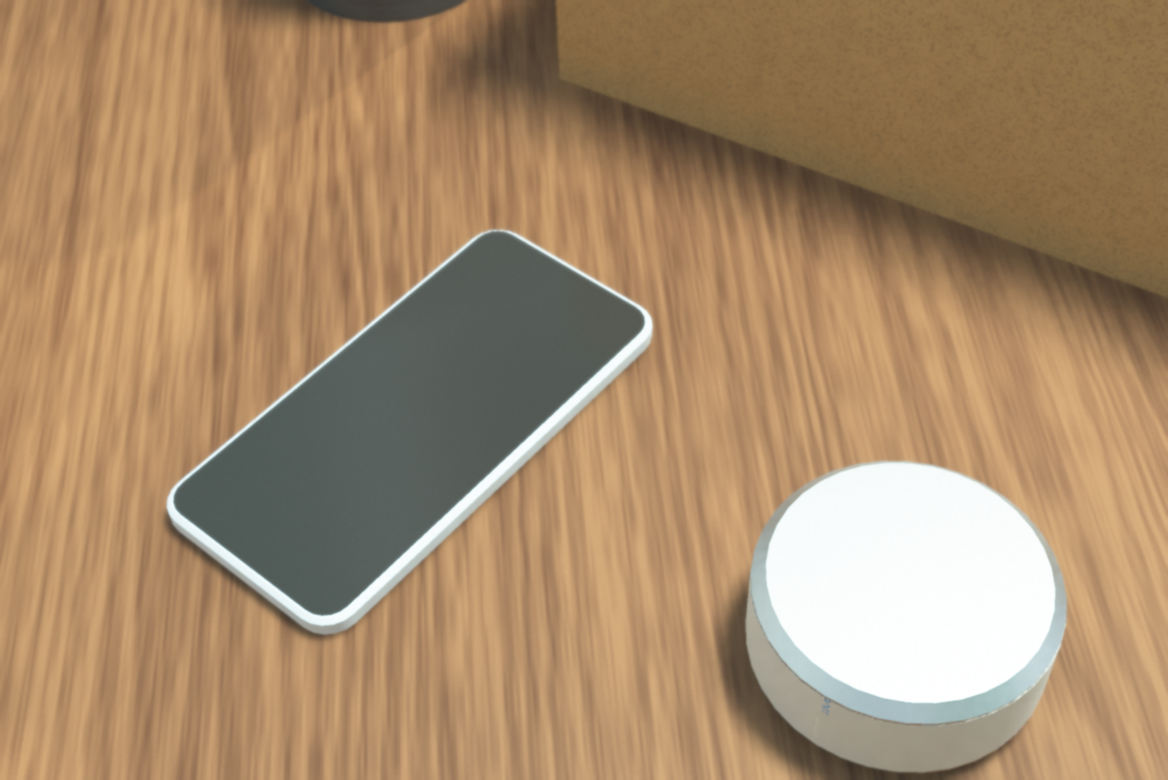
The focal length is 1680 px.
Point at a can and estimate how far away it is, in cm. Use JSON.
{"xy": [903, 616], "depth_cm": 44.6}
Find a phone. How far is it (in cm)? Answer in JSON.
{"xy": [408, 429], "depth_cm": 52.6}
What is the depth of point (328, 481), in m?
0.513
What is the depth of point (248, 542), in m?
0.499
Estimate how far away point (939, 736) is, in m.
0.435
